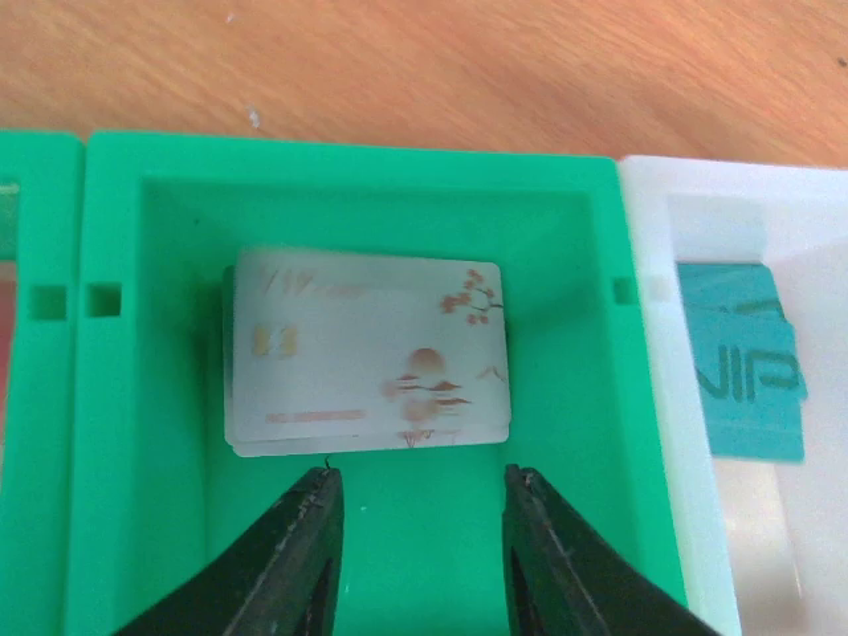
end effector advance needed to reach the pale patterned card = 2.8 inches.
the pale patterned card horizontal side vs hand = Left.
